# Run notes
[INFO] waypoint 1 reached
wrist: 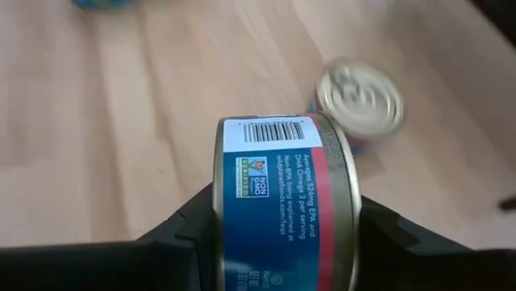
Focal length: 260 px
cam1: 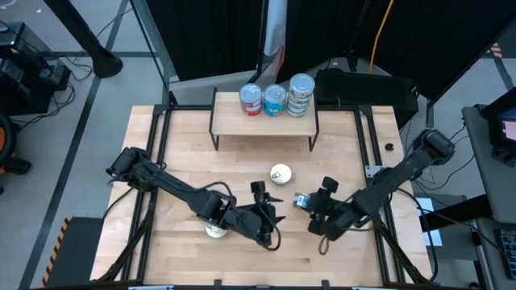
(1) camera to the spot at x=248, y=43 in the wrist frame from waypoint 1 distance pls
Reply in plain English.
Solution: The depth of the spot at x=248, y=43 in the wrist frame from waypoint 1 is 11.9 inches.
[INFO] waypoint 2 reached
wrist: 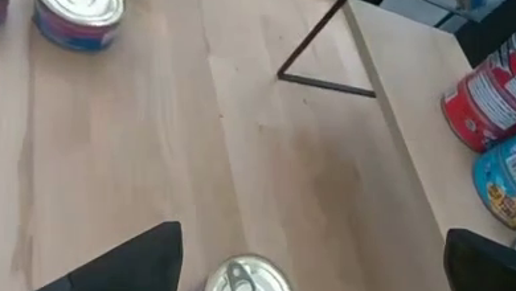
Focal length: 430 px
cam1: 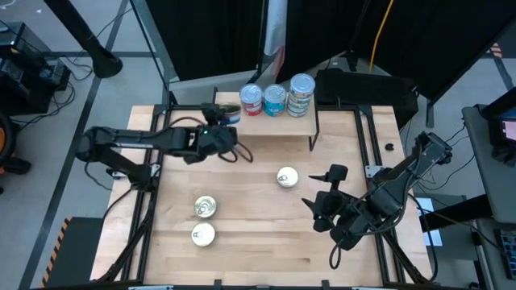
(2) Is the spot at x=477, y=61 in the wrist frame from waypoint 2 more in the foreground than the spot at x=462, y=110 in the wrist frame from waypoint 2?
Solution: No.
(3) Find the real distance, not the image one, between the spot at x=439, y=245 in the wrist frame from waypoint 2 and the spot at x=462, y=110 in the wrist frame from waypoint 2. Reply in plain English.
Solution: distance from the spot at x=439, y=245 in the wrist frame from waypoint 2 to the spot at x=462, y=110 in the wrist frame from waypoint 2 is roughly 6.2 inches
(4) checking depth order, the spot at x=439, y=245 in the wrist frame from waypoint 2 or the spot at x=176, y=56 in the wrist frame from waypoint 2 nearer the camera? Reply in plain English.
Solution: Between the spot at x=176, y=56 in the wrist frame from waypoint 2 and the spot at x=439, y=245 in the wrist frame from waypoint 2, the nearer to the camera turns out to be the spot at x=439, y=245 in the wrist frame from waypoint 2.
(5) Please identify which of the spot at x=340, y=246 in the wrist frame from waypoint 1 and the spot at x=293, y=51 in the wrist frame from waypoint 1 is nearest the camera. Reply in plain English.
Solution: From the camera's viewpoint, the closer of the spot at x=340, y=246 in the wrist frame from waypoint 1 and the spot at x=293, y=51 in the wrist frame from waypoint 1 is the spot at x=340, y=246 in the wrist frame from waypoint 1.
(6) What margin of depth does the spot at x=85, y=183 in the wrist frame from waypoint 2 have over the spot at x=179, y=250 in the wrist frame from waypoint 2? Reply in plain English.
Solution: The distance from the camera to the spot at x=85, y=183 in the wrist frame from waypoint 2 exceeds that to the spot at x=179, y=250 in the wrist frame from waypoint 2 by 10.9 inches.
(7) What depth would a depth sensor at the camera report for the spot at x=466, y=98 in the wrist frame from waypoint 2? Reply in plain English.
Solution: Seen from the camera, the spot at x=466, y=98 in the wrist frame from waypoint 2 lies at a depth of 16.8 inches.
